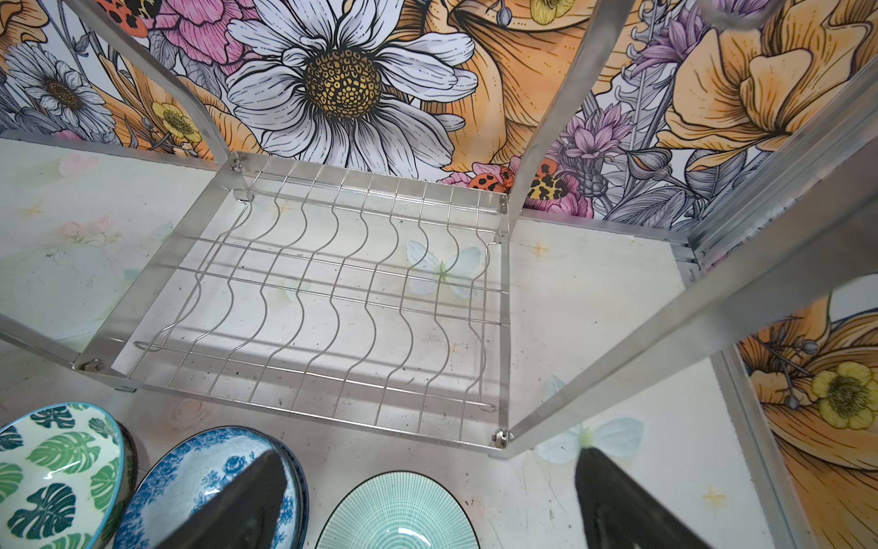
The photo shows the blue floral bowl seen at (196,470), relative to the green-patterned bowl seen at (400,511), on the left.
Best lateral move for the gripper to clear the dish rack seen at (318,298): right.
the depth move for the dish rack seen at (318,298) to reach the blue floral bowl seen at (196,470), relative to the camera, is closer
toward the green-patterned bowl seen at (400,511), the camera-relative depth direction for the dish rack seen at (318,298): closer
The vertical direction in the image that takes the gripper away from the green-patterned bowl seen at (400,511) is up.
In image terms, the vertical direction the blue floral bowl seen at (196,470) must move to reach the dish rack seen at (318,298) is up.
